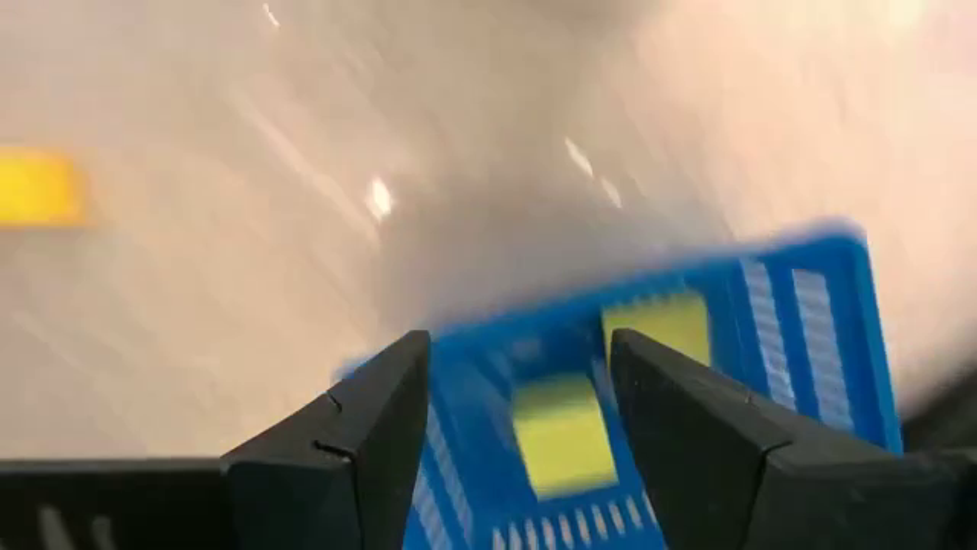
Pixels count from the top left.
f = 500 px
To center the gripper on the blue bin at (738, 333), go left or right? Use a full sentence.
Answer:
In the photo, the blue bin at (738, 333) is found to the right of the gripper.
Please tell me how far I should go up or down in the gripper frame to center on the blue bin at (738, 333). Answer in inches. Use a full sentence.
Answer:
In the gripper frame, the vertical correction needed to align with the blue bin at (738, 333) is 1.5 inches down.
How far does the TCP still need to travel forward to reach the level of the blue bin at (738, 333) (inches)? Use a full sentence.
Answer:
The fingertips would draw level with the blue bin at (738, 333) after a forward move of 3.1 inches.
